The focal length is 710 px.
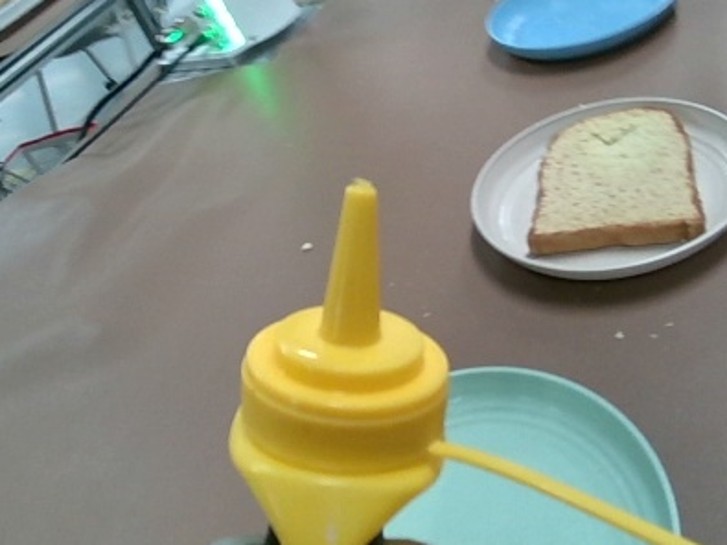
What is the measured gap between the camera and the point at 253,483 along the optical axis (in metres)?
0.125

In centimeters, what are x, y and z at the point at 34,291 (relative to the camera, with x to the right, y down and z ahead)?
(-33.4, 1.9, 73.1)

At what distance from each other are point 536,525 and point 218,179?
1.744 ft

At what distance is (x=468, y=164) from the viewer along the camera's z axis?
62.4 cm

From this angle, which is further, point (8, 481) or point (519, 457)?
point (8, 481)

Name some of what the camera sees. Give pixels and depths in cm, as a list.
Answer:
- yellow squeeze bottle (341, 409): 12.0 cm

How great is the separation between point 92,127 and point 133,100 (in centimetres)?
7.1

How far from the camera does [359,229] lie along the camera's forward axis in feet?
0.417

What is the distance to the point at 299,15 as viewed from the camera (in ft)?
3.539

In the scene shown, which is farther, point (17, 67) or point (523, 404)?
point (17, 67)

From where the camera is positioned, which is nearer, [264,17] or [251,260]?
[251,260]

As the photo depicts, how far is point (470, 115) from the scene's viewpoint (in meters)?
0.685

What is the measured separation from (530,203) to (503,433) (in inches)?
8.11

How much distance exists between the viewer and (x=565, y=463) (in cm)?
37.2

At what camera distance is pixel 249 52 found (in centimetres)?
103.4

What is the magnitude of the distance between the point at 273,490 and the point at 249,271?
50.7cm

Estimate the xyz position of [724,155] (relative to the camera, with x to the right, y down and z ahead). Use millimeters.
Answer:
(256, -83, 493)

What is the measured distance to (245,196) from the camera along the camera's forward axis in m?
0.722
